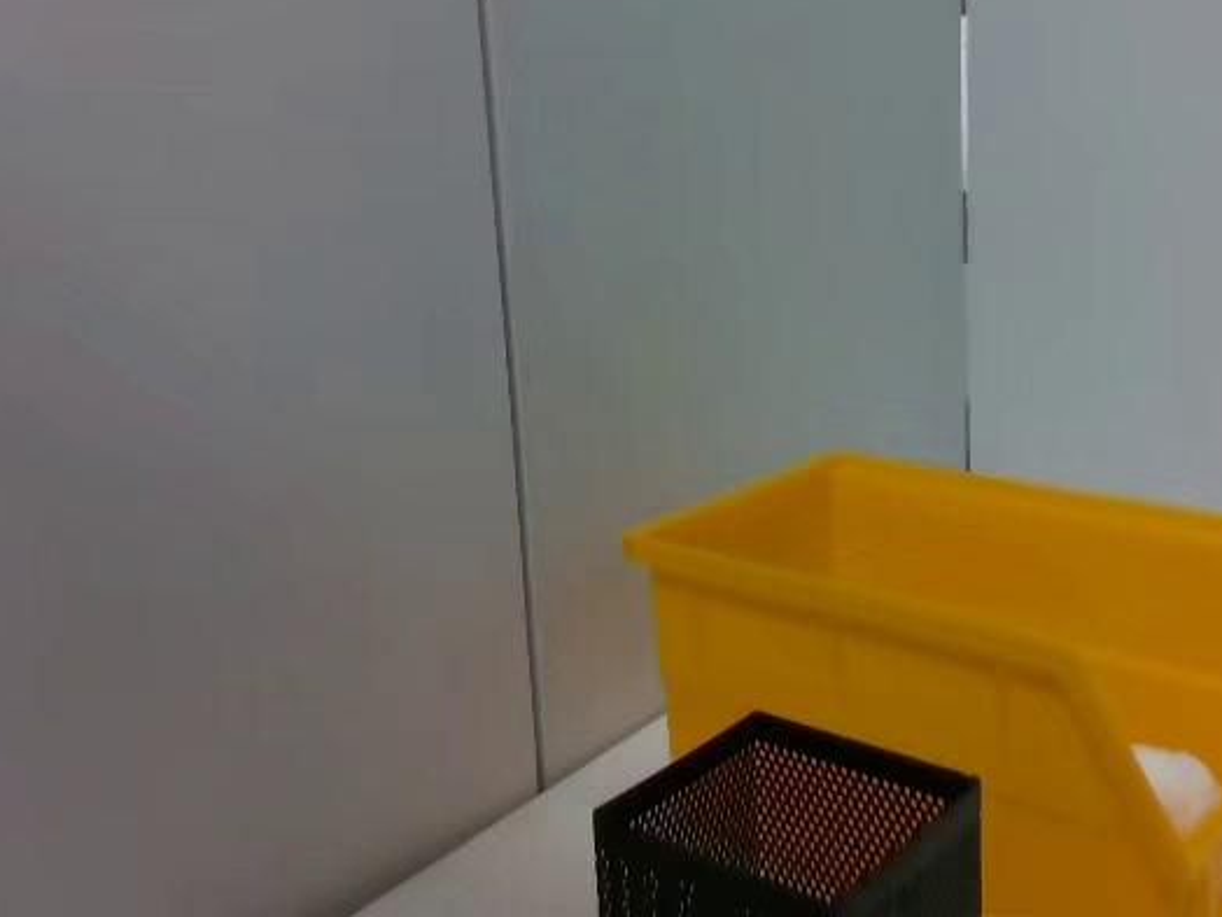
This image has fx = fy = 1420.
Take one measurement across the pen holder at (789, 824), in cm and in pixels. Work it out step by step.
Actual size ~ 9.6 cm
Edge pixels: (593, 815), (978, 815)
Size in the image = 978 - 593 = 385 px
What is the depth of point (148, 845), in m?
0.454
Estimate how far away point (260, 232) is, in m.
0.465
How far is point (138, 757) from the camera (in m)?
0.448
